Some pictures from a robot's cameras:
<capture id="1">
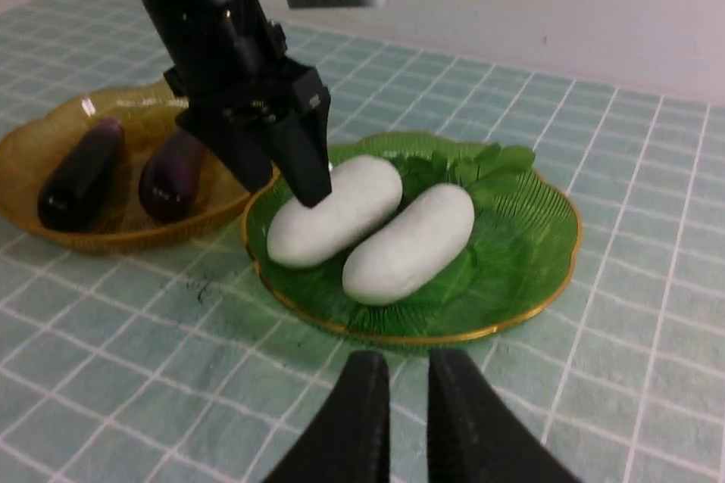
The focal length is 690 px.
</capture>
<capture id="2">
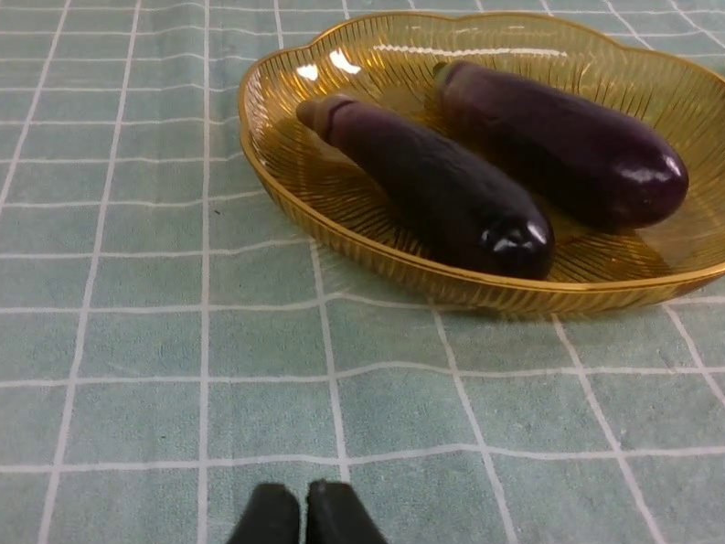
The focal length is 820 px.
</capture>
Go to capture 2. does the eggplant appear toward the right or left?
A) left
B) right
B
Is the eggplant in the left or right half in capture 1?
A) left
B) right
A
